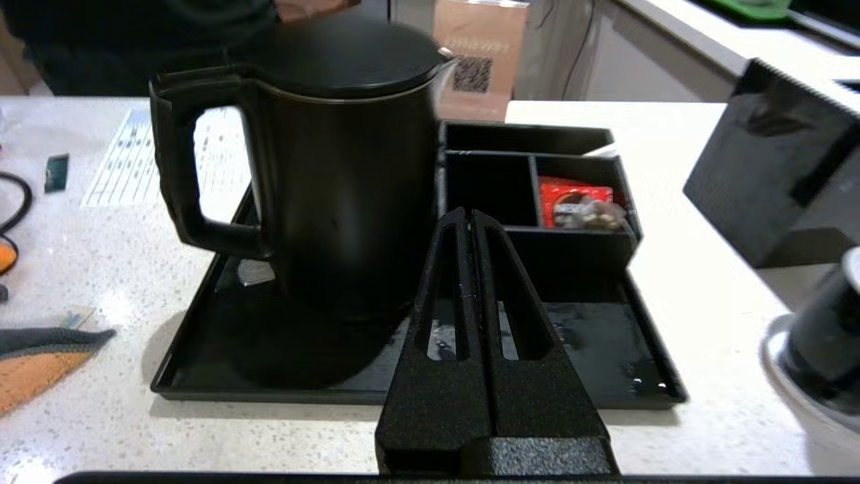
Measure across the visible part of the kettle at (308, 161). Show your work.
Real span ~ 17.2 cm
Endpoints: (155, 143), (434, 177)
Span in pixels = sqrt((434 - 155)**2 + (177 - 143)**2) = 281 px
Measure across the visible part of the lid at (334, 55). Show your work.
Real span ~ 12.2 cm
Endpoints: (229, 55), (442, 55)
Span in pixels = 442 - 229 = 213 px
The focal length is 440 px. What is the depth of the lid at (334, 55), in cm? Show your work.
Distance from the camera = focal length * real span / span in pixels = 440 * 12.2 / 213 = 25.2 cm
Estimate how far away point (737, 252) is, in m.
0.440
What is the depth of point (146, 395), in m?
0.295
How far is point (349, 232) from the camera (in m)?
0.295
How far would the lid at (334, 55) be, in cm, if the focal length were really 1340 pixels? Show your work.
Distance from the camera = focal length * real span / span in pixels = 1340 * 12.2 / 213 = 76.8 cm
